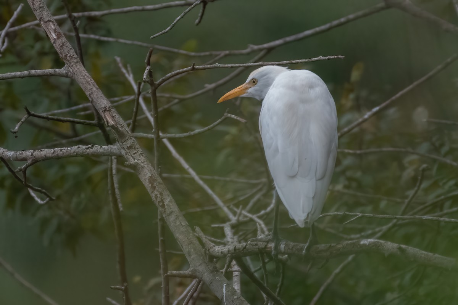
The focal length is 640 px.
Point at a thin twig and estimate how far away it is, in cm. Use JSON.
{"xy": [242, 65], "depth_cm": 108.7}
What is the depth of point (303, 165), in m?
1.368
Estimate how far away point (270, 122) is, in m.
1.473
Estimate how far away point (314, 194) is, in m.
1.335
